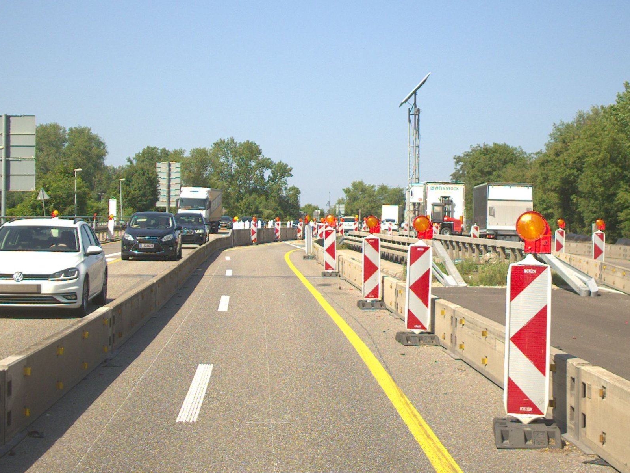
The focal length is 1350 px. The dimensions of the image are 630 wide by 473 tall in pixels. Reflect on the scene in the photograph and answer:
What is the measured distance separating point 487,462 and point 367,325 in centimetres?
1032

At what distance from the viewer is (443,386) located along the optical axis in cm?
1204

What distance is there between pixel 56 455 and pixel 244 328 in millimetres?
9608

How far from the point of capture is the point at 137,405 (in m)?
10.8

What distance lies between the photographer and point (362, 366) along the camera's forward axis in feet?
45.0

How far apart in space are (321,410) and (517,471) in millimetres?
2753

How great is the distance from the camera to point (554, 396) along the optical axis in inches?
361

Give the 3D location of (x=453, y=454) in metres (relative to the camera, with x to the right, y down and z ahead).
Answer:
(0.88, 1.38, 8.62)

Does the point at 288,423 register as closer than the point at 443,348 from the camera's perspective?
Yes

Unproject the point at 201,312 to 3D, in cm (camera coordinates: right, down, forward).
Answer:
(-173, 116, 2066)

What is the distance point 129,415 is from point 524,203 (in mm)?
57576

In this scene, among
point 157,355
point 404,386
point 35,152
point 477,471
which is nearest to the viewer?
point 477,471

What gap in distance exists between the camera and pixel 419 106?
49980 mm

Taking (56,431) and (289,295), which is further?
(289,295)

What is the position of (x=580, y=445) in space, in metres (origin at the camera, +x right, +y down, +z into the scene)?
(1.78, 1.39, 9.04)

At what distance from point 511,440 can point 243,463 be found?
195cm

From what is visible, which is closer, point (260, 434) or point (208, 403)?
point (260, 434)

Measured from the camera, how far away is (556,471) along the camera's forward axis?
8.32 meters

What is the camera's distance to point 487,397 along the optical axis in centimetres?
1143

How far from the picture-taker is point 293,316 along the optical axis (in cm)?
2008

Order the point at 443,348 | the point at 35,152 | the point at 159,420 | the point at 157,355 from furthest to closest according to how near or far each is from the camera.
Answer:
1. the point at 35,152
2. the point at 443,348
3. the point at 157,355
4. the point at 159,420

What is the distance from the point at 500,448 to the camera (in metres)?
8.92

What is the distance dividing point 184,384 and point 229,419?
6.44 feet
